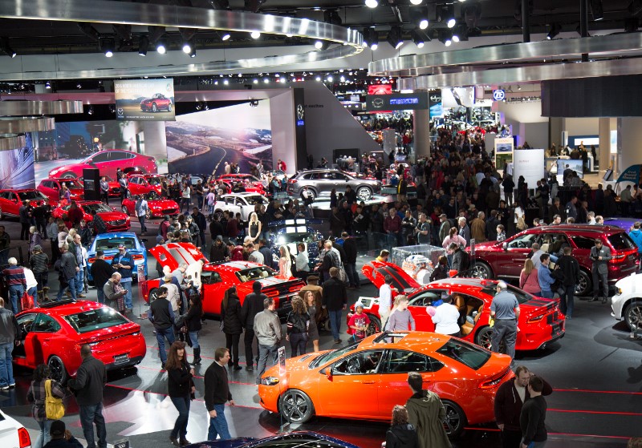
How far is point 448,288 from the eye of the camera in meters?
13.8

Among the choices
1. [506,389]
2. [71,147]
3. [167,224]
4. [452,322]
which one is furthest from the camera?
[71,147]

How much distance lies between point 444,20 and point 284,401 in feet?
42.9

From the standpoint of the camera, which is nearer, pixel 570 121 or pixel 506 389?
pixel 506 389

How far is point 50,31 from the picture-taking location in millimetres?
25172

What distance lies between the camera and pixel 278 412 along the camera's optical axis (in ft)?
35.6

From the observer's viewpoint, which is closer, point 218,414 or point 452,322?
point 218,414

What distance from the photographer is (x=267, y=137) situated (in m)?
45.2

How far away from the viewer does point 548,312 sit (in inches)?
519

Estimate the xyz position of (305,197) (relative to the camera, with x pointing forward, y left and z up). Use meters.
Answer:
(31.75, 0.63, 1.06)

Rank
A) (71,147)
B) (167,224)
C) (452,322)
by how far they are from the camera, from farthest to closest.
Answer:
(71,147) → (167,224) → (452,322)

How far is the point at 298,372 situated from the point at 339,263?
605 centimetres

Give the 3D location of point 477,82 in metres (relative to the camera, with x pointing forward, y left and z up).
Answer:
(15.74, -3.10, 2.81)

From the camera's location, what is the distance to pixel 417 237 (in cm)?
2056

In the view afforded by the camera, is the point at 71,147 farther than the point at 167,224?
Yes

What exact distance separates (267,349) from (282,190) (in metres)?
23.6

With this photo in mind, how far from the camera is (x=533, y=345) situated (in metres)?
13.0

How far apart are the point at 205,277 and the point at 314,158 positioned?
94.9 feet

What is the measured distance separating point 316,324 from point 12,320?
17.2 feet

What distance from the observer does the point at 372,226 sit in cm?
2305

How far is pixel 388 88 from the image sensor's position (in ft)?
156

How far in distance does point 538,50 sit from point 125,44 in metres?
15.1

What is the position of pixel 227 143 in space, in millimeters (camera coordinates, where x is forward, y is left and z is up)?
(45906, 5421, 4653)
